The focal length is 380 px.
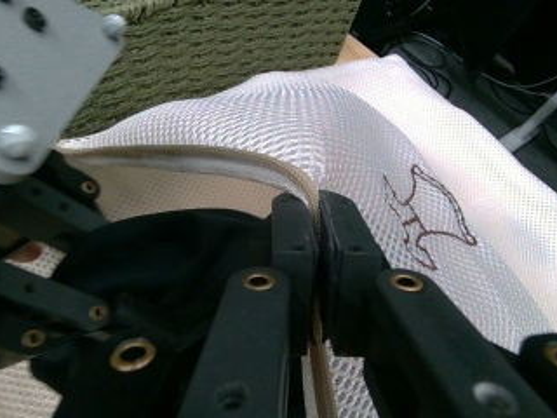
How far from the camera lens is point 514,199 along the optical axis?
0.337 m

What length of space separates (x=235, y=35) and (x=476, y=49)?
5.324ft

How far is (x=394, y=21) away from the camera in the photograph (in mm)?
1652

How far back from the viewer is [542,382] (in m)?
0.055

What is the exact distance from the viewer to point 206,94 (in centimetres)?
30.9

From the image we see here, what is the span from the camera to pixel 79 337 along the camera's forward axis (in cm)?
9.6

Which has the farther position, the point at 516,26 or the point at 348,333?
the point at 516,26

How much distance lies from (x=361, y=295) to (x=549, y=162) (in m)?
1.779

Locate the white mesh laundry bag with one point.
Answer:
[395,141]

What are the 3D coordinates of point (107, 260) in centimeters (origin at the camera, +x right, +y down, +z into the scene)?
(-5.7, 1.7, 12.5)

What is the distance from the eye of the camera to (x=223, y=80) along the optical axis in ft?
1.026

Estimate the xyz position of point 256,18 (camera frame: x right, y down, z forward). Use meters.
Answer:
(-0.017, -0.147, 0.291)

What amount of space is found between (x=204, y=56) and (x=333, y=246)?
9.48 inches

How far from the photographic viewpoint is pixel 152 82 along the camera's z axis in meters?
0.264

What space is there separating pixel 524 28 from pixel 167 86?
1723mm

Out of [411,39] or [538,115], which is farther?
[411,39]

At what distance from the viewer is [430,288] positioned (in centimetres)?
7.0
